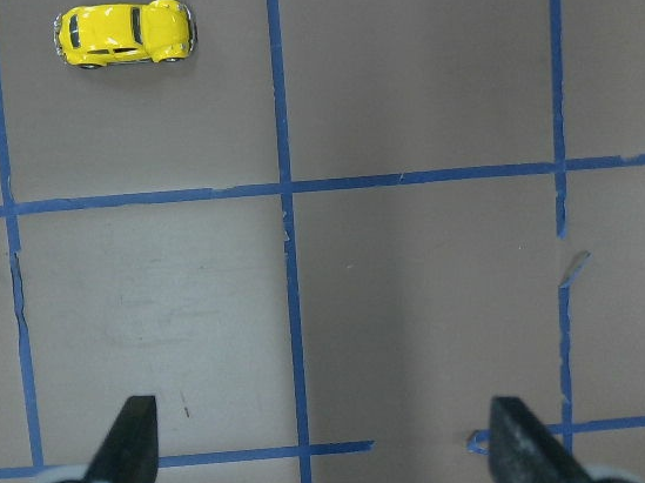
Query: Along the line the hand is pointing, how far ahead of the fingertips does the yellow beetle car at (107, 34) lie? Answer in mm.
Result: 284 millimeters
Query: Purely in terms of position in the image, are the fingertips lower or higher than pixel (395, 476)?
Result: higher
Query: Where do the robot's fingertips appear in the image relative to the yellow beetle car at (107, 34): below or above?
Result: below
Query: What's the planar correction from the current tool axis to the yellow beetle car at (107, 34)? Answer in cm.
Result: 14.7 centimeters left and 16.6 centimeters up
